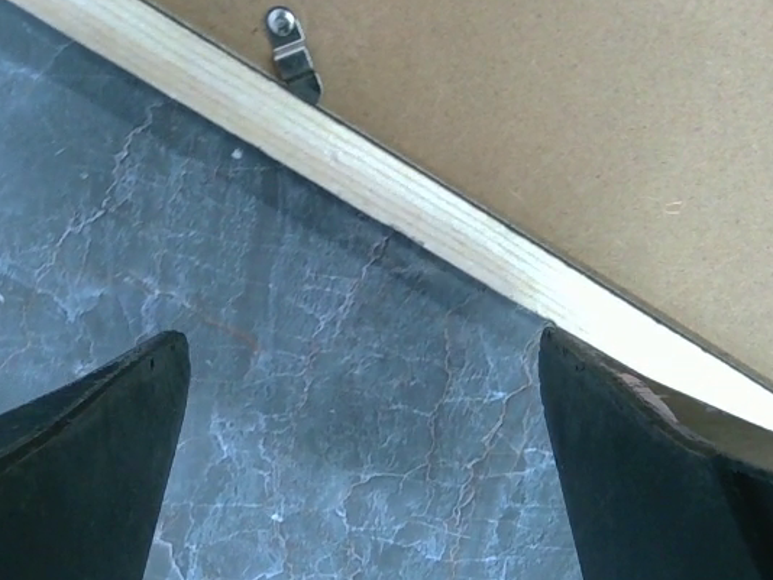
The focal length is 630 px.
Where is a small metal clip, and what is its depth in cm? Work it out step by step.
Pixel: (293, 61)
Edges: (274, 7), (307, 101)
Apparent size = sqrt((307 - 274)^2 + (101 - 7)^2) = 100 px
Physical size: about 2.2 cm
Distance from the camera = focal length * physical size / apparent size = 630 * 2.2 / 100 = 13.9 cm
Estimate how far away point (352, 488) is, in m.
0.20
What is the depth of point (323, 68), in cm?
14.5
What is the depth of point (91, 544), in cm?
9.6
